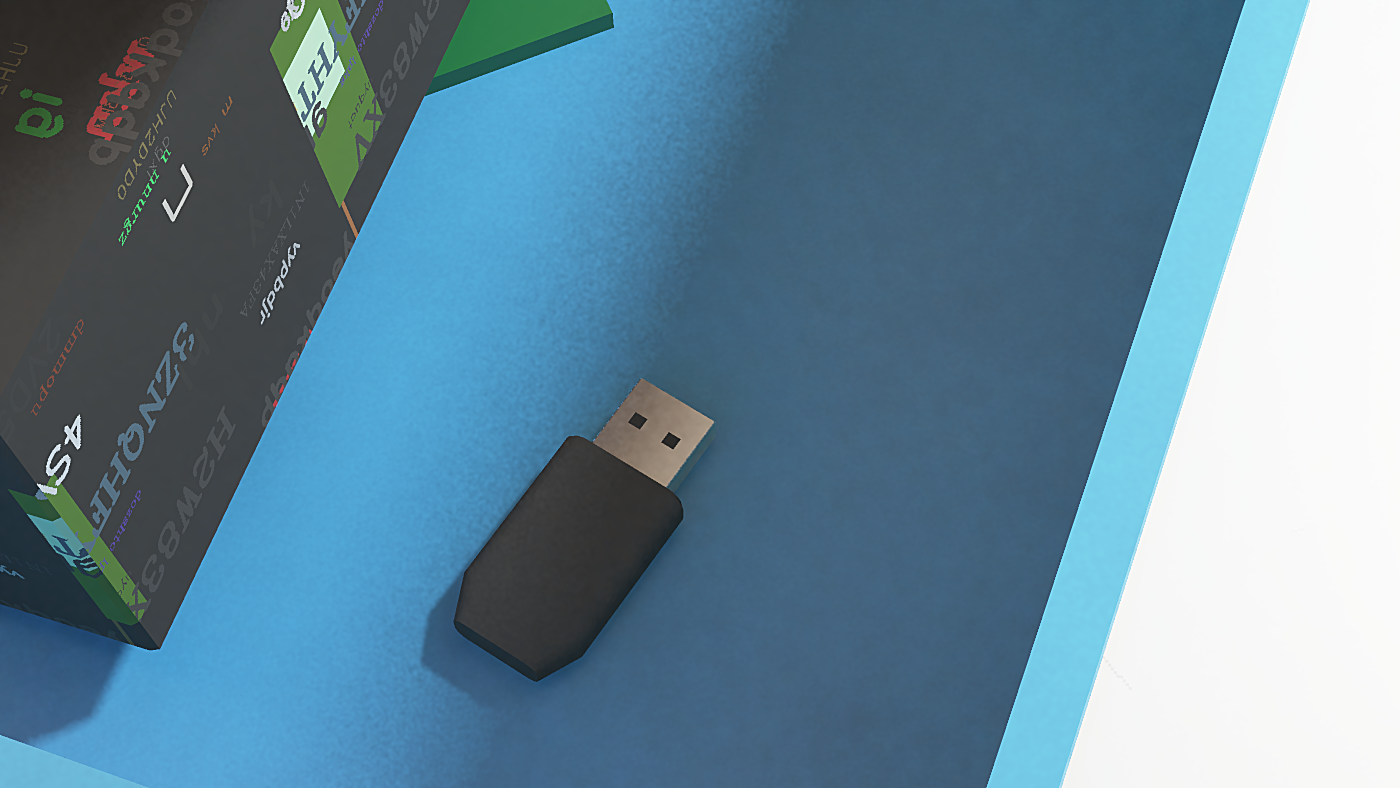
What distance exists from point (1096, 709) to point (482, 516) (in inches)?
3.29

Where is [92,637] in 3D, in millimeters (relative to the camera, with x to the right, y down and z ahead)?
(-79, 31, 351)

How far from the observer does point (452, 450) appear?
36.2cm

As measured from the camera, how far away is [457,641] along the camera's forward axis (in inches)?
13.78

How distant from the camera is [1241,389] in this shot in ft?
1.209

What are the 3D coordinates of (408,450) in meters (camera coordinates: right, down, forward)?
(-0.039, 0.008, 0.362)

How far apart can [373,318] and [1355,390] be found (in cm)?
13.4

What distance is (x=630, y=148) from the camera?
38.3 centimetres

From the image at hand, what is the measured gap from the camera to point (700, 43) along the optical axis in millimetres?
390

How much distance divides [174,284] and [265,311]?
0.087 feet

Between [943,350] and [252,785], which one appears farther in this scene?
[943,350]

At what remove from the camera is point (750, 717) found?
13.57 inches

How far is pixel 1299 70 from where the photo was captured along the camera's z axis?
39.1 centimetres

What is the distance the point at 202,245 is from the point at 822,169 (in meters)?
0.096

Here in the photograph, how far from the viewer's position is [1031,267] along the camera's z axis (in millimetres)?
373

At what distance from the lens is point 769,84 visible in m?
0.387

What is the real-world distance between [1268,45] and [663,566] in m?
0.131

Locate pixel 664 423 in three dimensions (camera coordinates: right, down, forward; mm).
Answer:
(-5, 4, 357)

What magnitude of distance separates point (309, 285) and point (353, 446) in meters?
0.023
